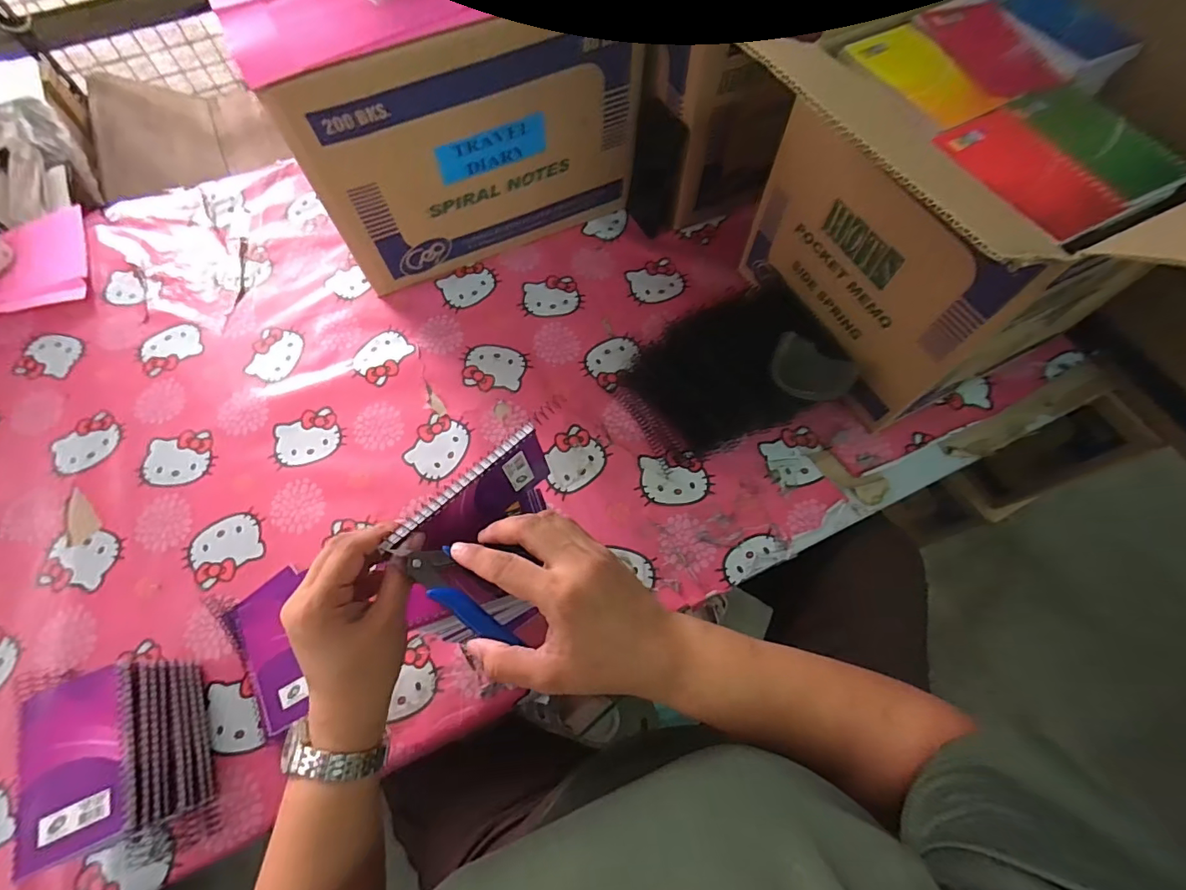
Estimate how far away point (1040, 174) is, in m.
0.399
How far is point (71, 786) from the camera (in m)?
0.402
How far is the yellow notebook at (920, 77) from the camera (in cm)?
45.0
